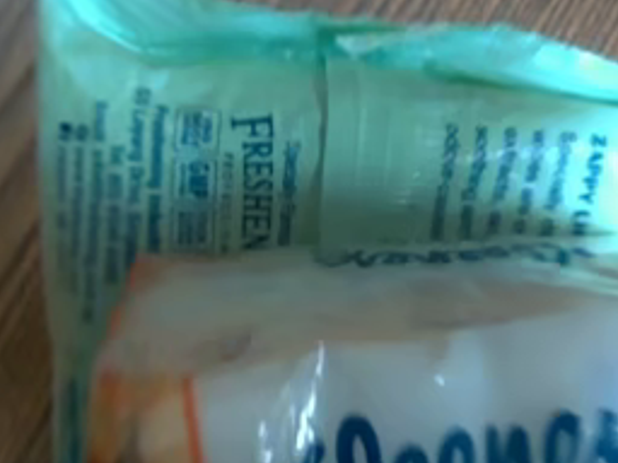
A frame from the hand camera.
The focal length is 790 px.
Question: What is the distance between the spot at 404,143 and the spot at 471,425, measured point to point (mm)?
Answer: About 36 millimeters, straight-line.

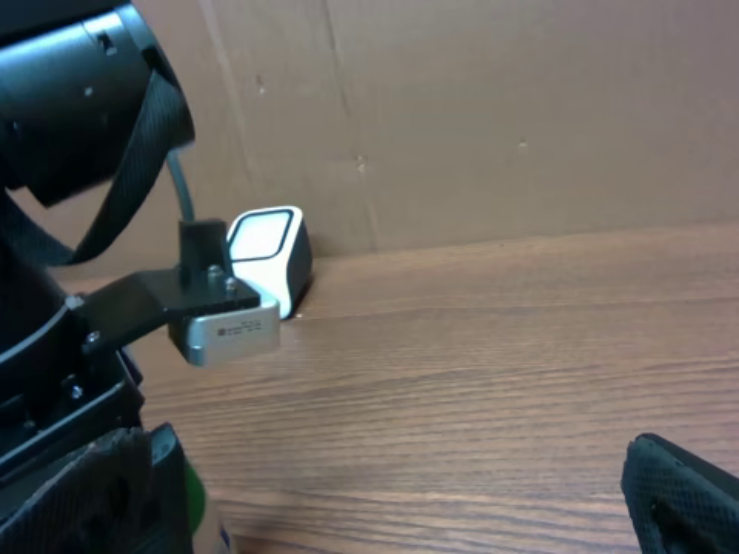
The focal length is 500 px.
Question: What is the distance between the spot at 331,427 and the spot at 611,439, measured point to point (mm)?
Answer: About 194 millimeters, straight-line.

